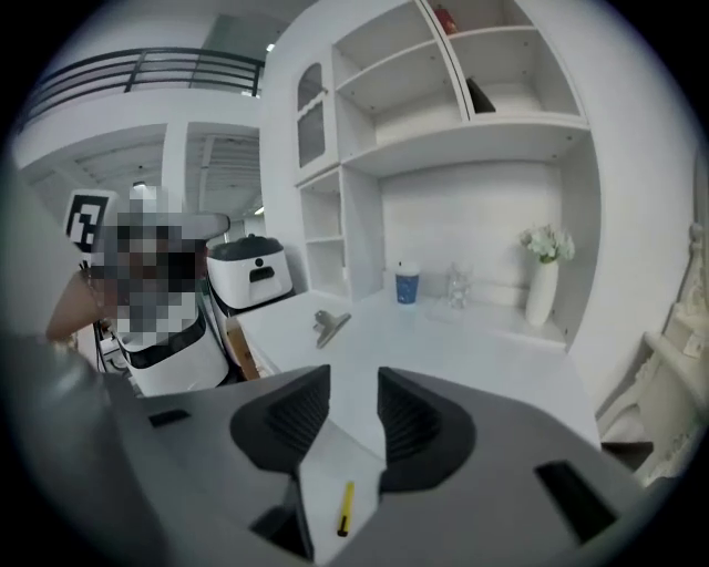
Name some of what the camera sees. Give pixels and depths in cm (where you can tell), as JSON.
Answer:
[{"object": "clip", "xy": [330, 322], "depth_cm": 46.4}, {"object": "yellow pen", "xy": [346, 508]}]

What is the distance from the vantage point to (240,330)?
66.1 cm

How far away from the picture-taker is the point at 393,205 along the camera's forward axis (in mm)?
672

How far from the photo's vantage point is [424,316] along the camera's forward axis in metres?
0.50

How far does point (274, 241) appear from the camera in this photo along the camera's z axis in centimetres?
106.6

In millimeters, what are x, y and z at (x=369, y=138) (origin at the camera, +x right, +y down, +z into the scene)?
(54, -621, 575)

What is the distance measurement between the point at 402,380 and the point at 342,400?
0.22 m

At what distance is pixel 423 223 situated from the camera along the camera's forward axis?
615 mm

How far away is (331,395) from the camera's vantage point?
0.26 meters

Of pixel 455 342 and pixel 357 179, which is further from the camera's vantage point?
pixel 357 179

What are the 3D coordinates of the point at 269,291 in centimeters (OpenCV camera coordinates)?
(-57.5, 4.8, 102.7)

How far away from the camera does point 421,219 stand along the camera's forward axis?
61.7 cm

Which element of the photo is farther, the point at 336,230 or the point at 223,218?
the point at 336,230

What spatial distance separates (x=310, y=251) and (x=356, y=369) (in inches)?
23.54

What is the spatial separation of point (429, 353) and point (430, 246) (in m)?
0.44

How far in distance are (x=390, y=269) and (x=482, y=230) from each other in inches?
16.41

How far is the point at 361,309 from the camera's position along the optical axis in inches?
23.04
